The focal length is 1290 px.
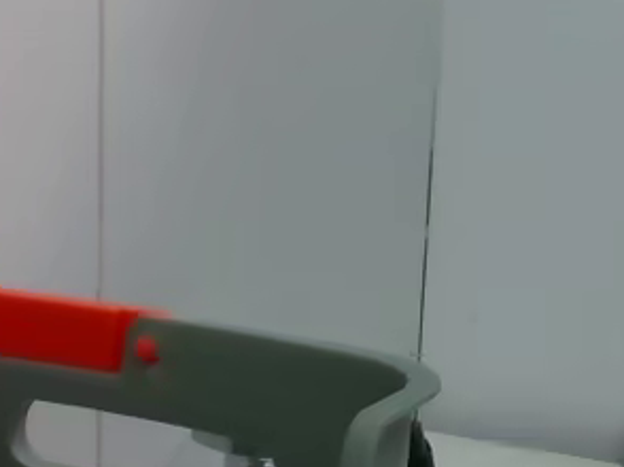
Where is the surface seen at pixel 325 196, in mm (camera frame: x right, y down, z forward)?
(9, -25, 871)

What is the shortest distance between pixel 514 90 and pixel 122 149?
1.268 feet

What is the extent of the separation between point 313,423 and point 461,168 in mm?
590

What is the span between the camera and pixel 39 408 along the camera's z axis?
0.647m

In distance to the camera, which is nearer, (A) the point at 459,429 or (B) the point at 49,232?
(B) the point at 49,232

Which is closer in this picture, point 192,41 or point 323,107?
point 192,41

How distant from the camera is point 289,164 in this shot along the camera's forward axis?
0.826 metres

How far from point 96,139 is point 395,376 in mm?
312

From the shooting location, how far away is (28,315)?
1.552 ft

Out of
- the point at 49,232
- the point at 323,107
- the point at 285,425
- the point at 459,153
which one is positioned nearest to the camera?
the point at 285,425

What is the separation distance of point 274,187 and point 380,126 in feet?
0.474

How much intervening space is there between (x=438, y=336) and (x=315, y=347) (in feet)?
1.957

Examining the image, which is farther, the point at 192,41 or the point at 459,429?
the point at 459,429

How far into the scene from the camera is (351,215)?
0.903 meters

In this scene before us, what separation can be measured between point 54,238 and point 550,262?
0.449 metres

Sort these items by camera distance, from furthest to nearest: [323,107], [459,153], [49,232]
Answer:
[459,153]
[323,107]
[49,232]

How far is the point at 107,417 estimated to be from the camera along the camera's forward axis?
690 millimetres

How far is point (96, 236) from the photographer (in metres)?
0.661

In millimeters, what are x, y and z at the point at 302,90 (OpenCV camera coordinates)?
(-6, -90, 831)

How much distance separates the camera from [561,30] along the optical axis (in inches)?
37.35

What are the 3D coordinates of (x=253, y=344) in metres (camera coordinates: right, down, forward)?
(-0.019, 0.037, 0.429)

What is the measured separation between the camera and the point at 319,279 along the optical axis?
34.32 inches

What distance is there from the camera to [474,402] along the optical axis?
995 millimetres
